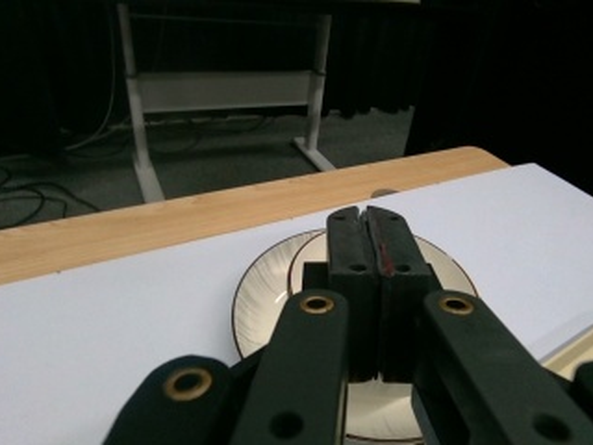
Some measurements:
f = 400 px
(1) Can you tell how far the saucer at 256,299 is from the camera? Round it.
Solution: around 29 centimetres
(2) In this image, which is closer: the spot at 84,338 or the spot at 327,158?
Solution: the spot at 84,338
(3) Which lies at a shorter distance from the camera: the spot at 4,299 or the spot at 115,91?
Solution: the spot at 4,299
